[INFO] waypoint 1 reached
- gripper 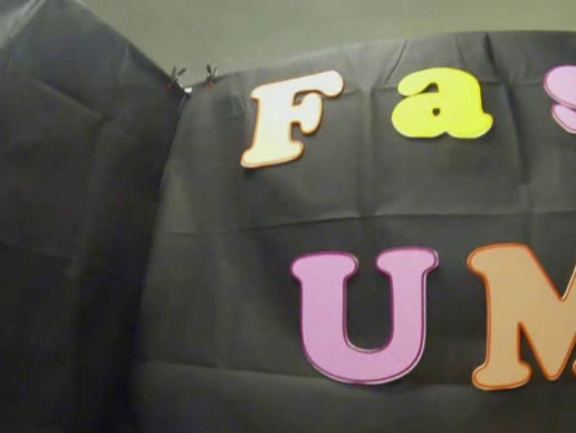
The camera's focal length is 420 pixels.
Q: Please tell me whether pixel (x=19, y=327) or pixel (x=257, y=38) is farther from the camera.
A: Pixel (x=257, y=38).
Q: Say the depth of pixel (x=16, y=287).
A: Approx. 60.6 cm.
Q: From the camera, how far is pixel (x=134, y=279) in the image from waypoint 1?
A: Approx. 97.0 cm.
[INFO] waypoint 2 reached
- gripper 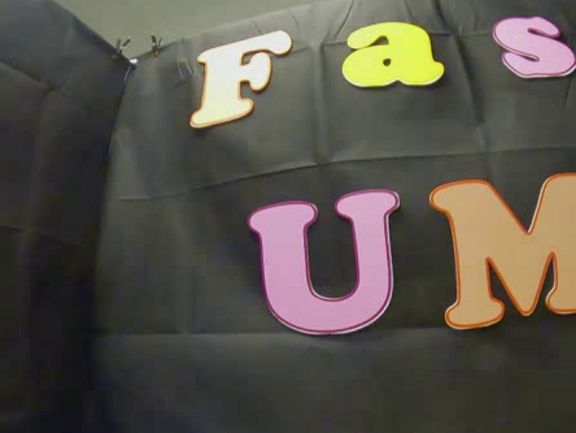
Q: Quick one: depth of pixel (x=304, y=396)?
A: Approx. 72.8 cm.
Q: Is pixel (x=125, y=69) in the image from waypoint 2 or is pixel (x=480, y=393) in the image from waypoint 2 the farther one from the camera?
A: Pixel (x=125, y=69) in the image from waypoint 2.
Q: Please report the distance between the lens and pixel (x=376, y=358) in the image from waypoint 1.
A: Approx. 73.6 cm.
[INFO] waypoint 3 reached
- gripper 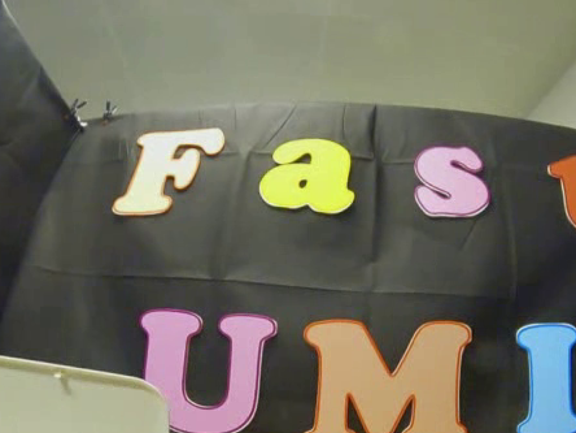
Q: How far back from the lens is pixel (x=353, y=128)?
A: Approx. 107.1 cm.
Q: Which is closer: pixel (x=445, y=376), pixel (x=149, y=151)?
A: Pixel (x=445, y=376).
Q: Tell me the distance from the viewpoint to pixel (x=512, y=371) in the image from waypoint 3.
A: Approx. 66.5 cm.
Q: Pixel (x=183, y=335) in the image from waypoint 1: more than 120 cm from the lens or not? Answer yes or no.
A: No.
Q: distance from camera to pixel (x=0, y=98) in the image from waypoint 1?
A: Approx. 58.4 cm.
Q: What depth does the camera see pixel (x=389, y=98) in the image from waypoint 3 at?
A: Approx. 227.1 cm.
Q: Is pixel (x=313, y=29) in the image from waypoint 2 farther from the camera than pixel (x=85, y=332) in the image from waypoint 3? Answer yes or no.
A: Yes.
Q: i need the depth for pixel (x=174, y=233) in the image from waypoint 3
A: Approx. 95.7 cm.
